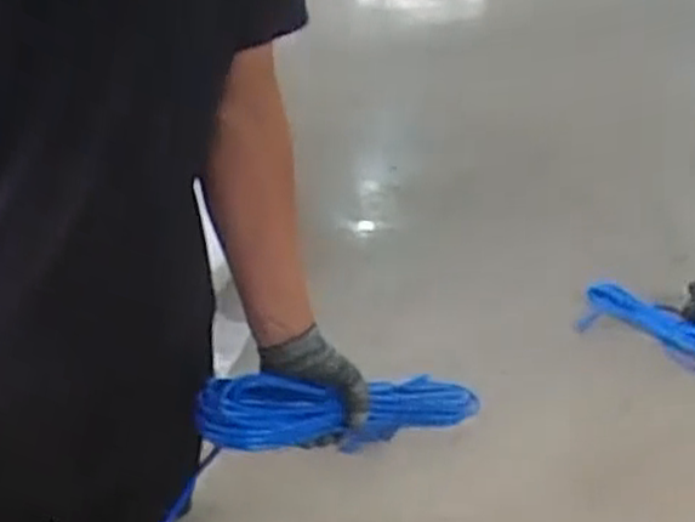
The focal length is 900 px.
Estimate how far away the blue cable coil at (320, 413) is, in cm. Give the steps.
Endpoints: (199, 411), (476, 411)
True size ≈ 29.3 cm
Size in pixels = 476 - 199 = 277 px
Distance = focal length · true size / size in pixels = 900 · 29.3 / 277 = 95.2 cm
